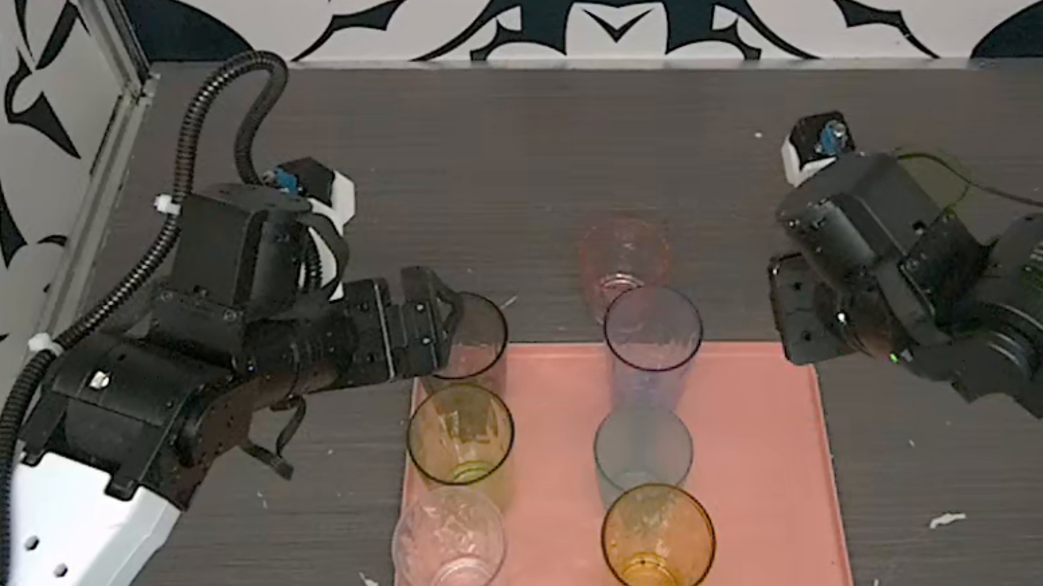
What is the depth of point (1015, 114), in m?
1.228
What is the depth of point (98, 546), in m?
0.436
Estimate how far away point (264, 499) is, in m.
0.903
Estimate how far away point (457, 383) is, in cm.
82.5
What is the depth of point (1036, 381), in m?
0.457
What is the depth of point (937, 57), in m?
1.293
